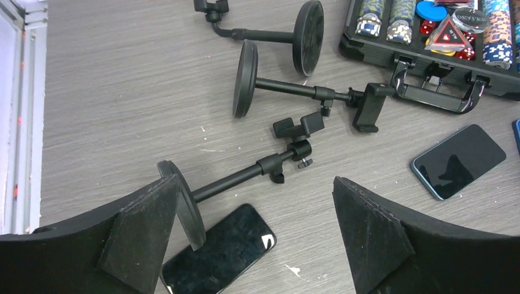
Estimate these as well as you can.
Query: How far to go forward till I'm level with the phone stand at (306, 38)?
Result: Roughly 29.8 centimetres
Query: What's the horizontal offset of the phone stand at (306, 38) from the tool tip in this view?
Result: 7.4 centimetres to the right
